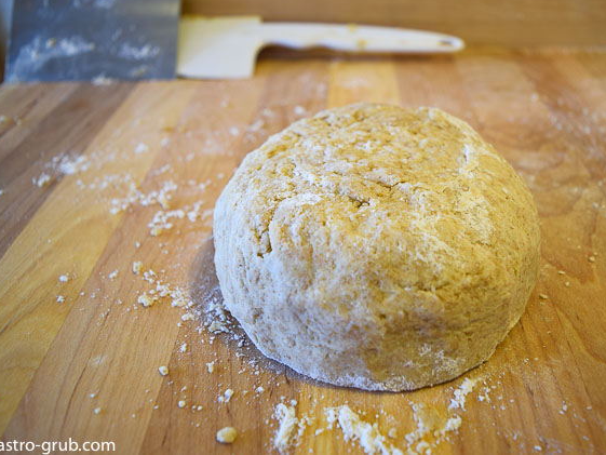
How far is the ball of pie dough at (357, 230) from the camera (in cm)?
24.8
